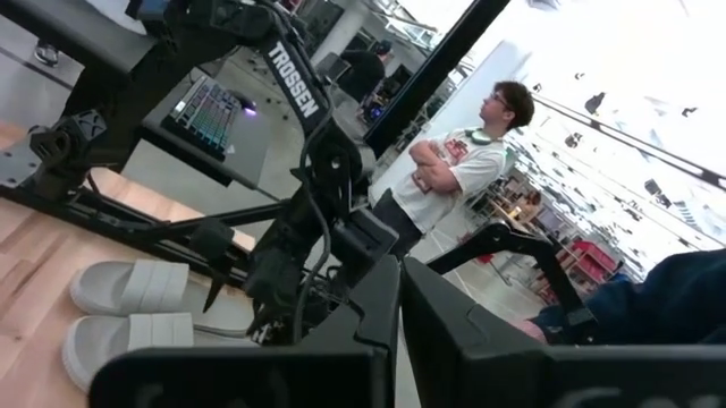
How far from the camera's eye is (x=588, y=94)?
394.1 cm

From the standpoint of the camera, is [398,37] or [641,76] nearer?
[641,76]

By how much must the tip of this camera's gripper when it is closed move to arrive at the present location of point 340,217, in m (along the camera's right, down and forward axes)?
(-0.038, -0.009, 0.299)

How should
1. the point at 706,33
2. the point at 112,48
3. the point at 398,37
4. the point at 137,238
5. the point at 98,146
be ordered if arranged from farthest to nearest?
1. the point at 398,37
2. the point at 706,33
3. the point at 112,48
4. the point at 137,238
5. the point at 98,146

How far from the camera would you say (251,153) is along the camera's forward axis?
3.453 ft

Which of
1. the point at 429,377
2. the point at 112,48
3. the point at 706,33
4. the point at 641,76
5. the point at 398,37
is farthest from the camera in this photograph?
the point at 398,37

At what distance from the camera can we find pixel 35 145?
512mm

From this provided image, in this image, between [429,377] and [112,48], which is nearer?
[429,377]

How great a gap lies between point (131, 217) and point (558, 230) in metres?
4.60

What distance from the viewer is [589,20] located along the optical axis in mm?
3628

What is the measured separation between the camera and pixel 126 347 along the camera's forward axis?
1.471 feet

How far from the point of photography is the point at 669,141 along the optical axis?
11.814 ft

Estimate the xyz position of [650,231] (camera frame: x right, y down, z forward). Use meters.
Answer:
(2.992, 0.255, 3.824)

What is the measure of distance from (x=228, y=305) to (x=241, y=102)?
87.7 centimetres

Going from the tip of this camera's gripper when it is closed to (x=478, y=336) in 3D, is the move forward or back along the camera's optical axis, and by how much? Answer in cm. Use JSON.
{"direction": "back", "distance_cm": 4.8}

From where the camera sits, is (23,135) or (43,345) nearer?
(43,345)

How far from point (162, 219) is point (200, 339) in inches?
10.79

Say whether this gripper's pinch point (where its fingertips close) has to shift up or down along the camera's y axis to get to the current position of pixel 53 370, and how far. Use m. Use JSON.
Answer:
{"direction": "down", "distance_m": 0.163}

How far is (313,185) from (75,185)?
409 millimetres

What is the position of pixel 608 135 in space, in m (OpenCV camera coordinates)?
(2.590, -0.772, 3.890)

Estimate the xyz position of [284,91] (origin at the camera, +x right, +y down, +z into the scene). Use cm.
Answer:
(-9.4, -13.3, 42.0)

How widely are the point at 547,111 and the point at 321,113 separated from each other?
4.45 m

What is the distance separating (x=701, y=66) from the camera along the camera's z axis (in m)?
3.16

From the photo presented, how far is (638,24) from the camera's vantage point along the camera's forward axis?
133.97 inches

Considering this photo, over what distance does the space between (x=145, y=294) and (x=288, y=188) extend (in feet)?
9.22

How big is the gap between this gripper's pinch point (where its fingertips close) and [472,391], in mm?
57

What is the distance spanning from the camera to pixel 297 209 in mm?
420
